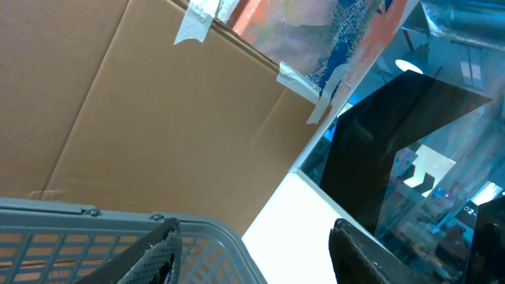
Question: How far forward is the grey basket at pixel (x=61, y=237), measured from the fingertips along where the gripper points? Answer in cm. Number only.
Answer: 19

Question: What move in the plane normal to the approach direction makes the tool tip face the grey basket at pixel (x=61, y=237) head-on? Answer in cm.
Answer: left: 27, down: 20

